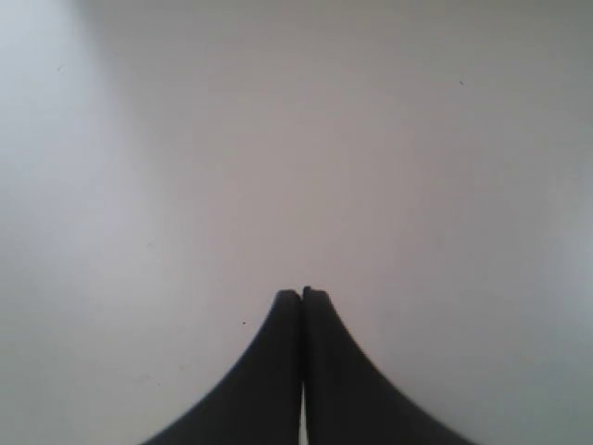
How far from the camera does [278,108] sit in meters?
0.384

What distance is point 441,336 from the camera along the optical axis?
0.767ft

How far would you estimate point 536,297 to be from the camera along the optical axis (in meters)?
0.247

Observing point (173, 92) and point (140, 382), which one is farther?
point (173, 92)

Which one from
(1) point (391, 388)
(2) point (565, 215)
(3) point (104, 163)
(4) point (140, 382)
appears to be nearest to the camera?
(1) point (391, 388)

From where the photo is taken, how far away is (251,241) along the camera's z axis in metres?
0.284

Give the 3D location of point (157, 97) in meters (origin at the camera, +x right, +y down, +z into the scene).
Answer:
(-0.121, -0.092, 0.405)

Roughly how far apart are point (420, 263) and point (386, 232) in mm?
29

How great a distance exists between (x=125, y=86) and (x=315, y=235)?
0.250 metres

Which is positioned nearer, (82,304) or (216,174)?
(82,304)

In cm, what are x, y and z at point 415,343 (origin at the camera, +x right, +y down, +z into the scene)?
(6.1, 7.1, 23.2)

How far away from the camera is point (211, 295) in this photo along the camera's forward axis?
259mm

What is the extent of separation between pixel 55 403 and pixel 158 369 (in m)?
0.050

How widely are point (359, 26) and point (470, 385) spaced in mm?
372

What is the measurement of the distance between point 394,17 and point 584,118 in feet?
0.725

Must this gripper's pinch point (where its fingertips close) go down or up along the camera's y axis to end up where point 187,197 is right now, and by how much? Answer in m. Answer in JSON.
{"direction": "up", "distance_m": 0.035}

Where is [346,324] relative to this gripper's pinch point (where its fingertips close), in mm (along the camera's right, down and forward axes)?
(26, 33, 121)

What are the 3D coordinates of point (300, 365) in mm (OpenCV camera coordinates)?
(1, 33, 92)

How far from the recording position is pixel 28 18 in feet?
1.756

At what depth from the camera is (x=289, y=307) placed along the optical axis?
103 millimetres

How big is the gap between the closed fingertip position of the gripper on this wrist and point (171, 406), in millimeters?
133

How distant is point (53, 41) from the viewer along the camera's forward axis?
1.611ft

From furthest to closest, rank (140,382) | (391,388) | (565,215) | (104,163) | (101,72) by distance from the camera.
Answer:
(101,72) > (104,163) > (565,215) > (140,382) > (391,388)

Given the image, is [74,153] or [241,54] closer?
[74,153]

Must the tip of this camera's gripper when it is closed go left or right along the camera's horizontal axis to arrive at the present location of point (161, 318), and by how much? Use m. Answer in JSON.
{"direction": "left", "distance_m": 0.074}

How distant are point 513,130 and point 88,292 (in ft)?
1.023

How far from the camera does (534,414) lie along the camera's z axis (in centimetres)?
20.6
